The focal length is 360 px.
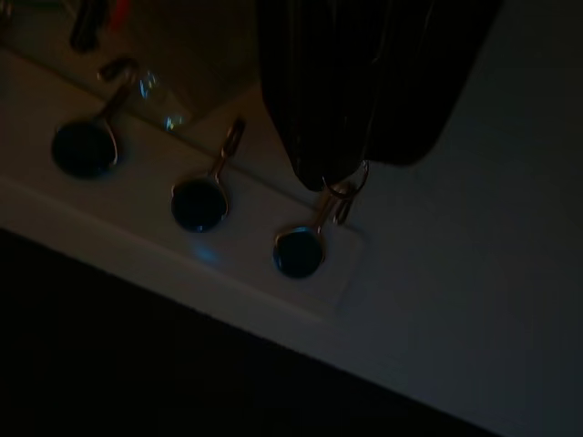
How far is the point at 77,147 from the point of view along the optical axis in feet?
0.518

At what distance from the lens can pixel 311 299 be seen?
0.190 m

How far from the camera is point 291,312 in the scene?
7.53 inches

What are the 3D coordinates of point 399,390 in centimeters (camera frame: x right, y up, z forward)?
(6.4, -9.7, 21.0)

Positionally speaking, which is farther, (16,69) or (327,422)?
(327,422)

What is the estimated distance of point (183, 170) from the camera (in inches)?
6.60

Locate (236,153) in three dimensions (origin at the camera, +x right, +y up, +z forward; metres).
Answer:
(-0.025, 0.033, 0.167)

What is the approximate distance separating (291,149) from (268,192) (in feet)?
0.295

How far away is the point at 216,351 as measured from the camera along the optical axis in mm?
193

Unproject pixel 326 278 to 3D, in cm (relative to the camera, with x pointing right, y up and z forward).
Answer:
(1.8, -2.7, 18.7)

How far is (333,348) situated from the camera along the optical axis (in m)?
0.199

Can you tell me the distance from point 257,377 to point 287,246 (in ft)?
0.258

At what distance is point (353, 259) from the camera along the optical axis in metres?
0.186

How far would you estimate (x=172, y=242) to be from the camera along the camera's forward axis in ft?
0.580

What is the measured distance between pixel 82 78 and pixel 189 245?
86 mm

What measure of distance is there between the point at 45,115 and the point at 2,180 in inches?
1.46

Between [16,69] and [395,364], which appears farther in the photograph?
[395,364]

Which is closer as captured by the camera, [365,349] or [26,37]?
[26,37]

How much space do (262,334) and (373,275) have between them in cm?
6.7

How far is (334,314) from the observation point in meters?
0.193
